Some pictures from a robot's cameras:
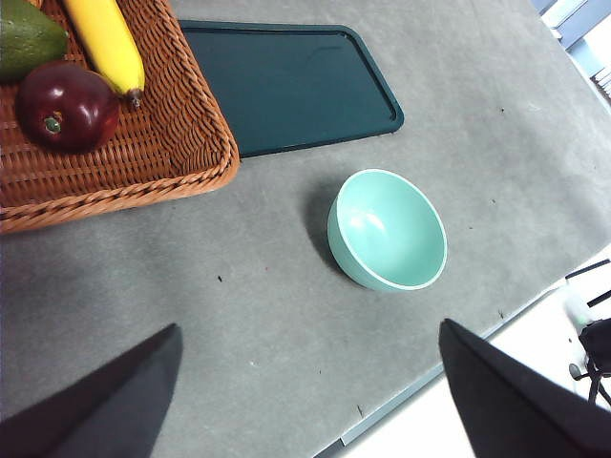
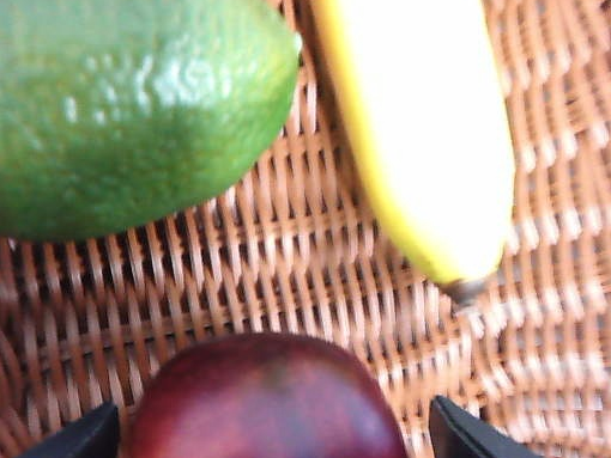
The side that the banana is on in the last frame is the right.
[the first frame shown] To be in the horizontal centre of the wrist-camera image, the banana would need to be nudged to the right.
